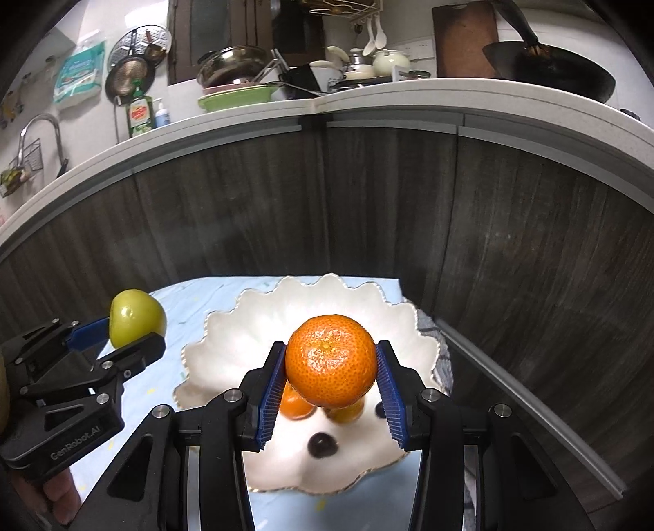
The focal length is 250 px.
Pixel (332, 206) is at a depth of 24.7 in.
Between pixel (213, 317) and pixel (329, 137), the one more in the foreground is pixel (213, 317).
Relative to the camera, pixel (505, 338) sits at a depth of 11.8 in.
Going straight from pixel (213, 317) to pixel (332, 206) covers 17.0 in.
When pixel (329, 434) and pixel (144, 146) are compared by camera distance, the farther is pixel (144, 146).
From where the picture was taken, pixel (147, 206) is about 16.6 in away.
